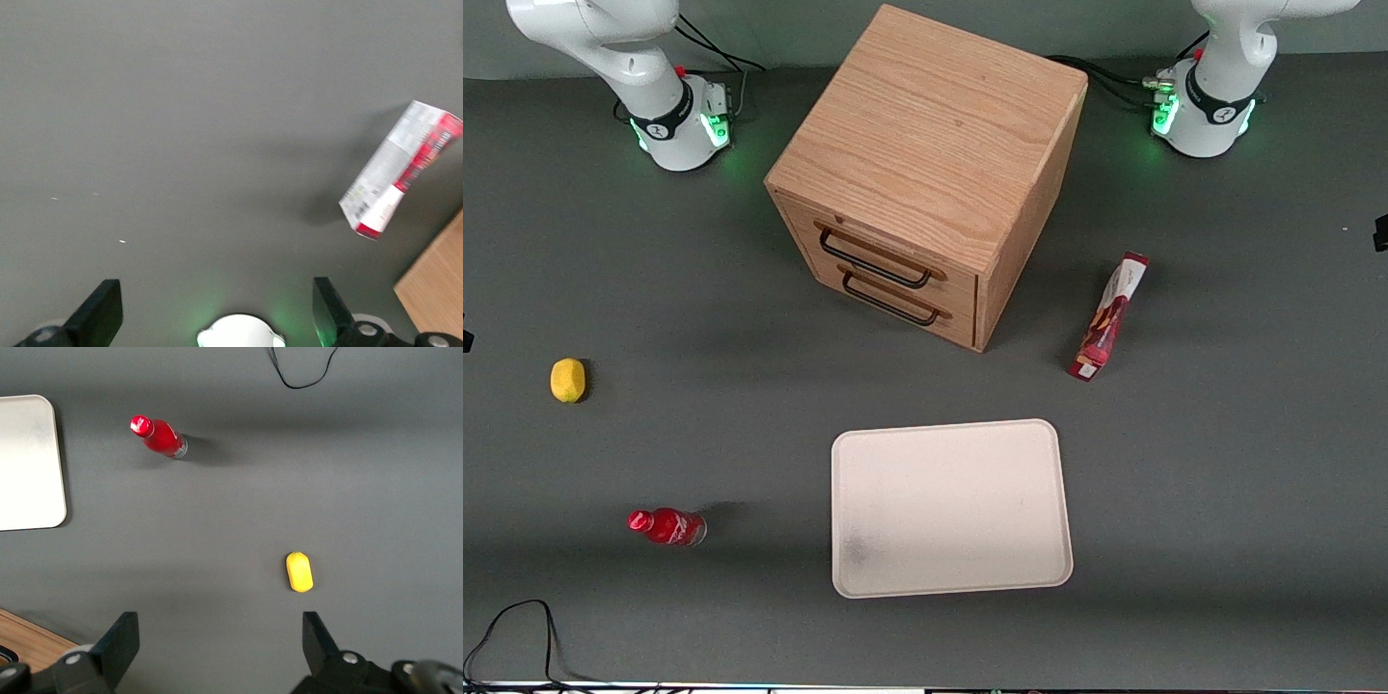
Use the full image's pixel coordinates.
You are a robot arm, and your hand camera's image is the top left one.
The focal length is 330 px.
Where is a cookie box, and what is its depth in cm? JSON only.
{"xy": [401, 166], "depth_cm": 47.5}
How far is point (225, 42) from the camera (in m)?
0.508
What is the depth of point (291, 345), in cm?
73.0
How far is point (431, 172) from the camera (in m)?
0.570
